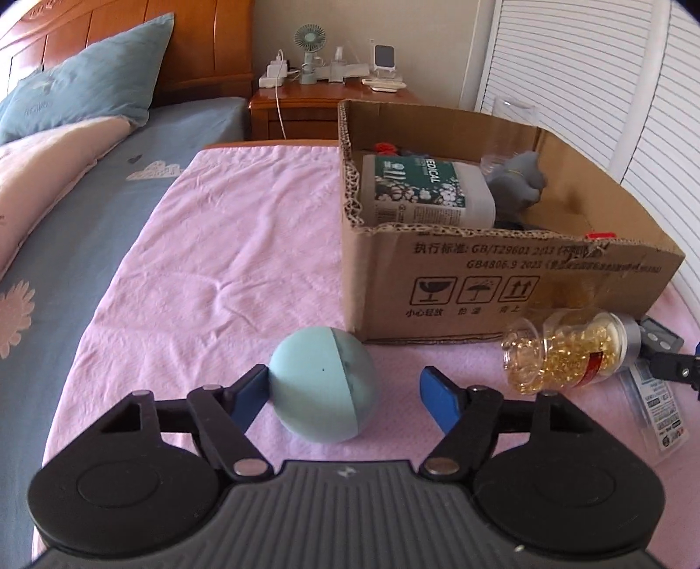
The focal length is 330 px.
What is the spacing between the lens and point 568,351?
13.0cm

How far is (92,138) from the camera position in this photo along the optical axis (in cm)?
47.7

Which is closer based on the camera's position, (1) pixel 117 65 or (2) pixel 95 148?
(2) pixel 95 148

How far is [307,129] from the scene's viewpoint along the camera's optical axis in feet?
2.54

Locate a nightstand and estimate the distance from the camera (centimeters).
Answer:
[328, 96], 73.8 centimeters

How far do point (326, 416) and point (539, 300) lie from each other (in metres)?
0.12

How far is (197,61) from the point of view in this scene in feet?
2.38

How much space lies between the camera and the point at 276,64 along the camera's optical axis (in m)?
0.78

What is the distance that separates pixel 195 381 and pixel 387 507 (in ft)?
0.44

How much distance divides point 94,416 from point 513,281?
0.757 ft

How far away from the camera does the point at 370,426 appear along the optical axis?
0.14m

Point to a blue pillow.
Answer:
(88,88)

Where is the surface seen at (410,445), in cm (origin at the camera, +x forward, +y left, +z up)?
(13.8, -3.0, -7.0)

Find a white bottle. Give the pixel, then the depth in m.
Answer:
(425, 193), 0.178 m

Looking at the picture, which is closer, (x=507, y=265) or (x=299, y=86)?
(x=507, y=265)

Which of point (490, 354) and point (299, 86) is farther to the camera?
point (299, 86)

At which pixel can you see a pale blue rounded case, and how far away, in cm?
(323, 385), 12.1 cm

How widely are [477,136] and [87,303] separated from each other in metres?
0.47

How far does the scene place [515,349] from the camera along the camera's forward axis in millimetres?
157

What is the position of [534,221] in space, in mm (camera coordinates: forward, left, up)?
(242, -163, 62)

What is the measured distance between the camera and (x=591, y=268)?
13.8 centimetres

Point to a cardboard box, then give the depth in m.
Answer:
(516, 280), 0.142 m
